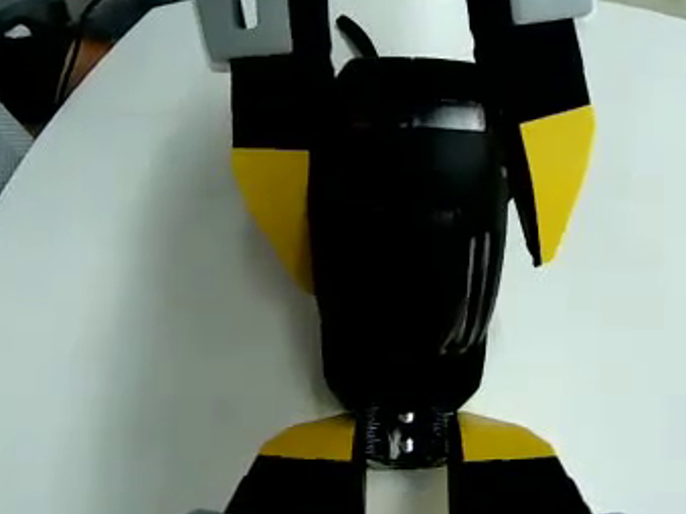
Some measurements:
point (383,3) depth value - 31.1 cm.
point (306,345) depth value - 14.8 cm.
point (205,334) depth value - 15.4 cm.
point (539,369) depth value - 13.3 cm.
